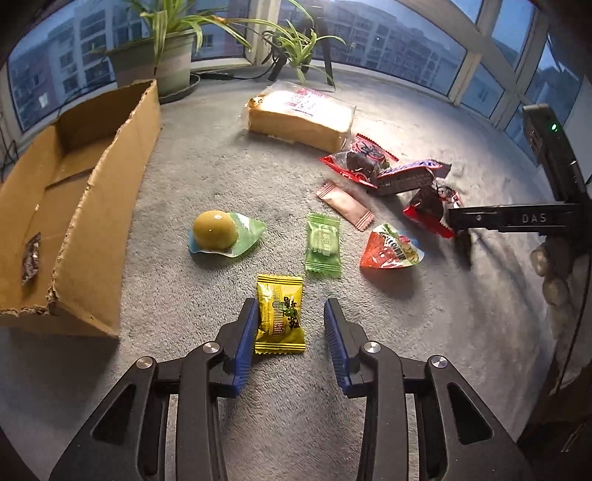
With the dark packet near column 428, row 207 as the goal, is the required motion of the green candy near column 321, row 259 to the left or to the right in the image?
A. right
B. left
A.
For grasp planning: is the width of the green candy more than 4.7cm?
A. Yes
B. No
B.
